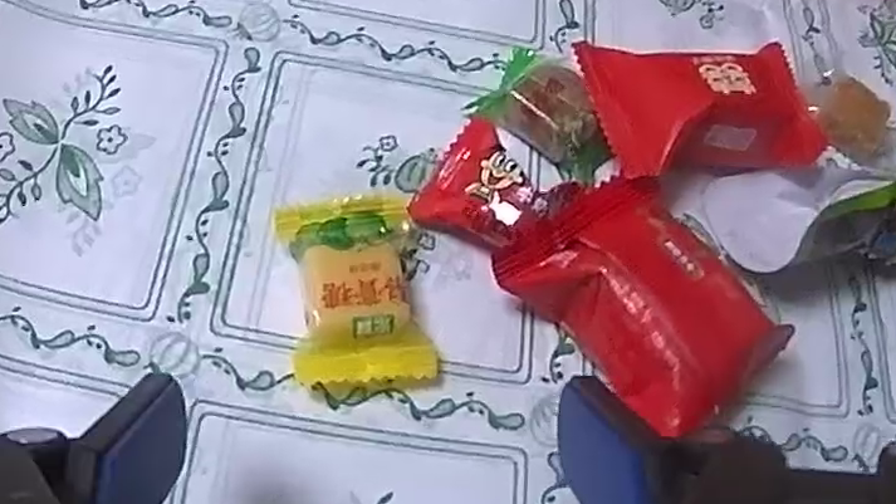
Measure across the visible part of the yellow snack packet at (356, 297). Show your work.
True size ≈ 4.5 cm
Edges: (344, 197), (368, 384)
Size in pixels = √((368 - 344)² + (384 - 197)²) = 189 px
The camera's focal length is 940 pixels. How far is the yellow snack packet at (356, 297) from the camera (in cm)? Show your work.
Depth = focal length · true size / size in pixels = 940 · 4.5 / 189 = 22.4 cm
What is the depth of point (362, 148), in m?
0.245
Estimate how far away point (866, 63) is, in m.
0.285
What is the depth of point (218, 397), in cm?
20.3
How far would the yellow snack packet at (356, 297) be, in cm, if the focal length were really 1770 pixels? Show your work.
Depth = focal length · true size / size in pixels = 1770 · 4.5 / 189 = 42.1 cm
